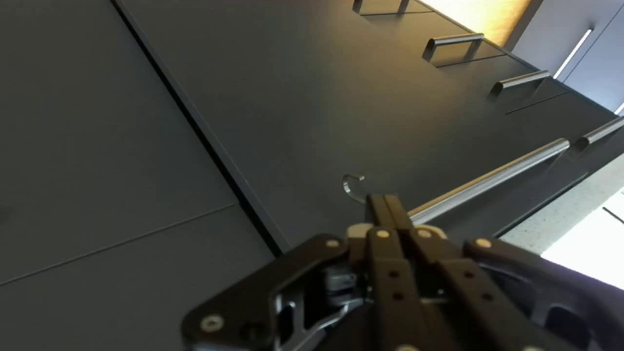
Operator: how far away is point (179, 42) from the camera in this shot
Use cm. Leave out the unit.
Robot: 53.8
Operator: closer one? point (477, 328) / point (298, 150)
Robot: point (477, 328)
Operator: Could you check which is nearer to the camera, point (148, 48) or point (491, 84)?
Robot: point (148, 48)
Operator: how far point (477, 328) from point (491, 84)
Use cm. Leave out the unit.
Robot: 72.9
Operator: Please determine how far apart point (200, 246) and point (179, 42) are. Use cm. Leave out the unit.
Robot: 36.4
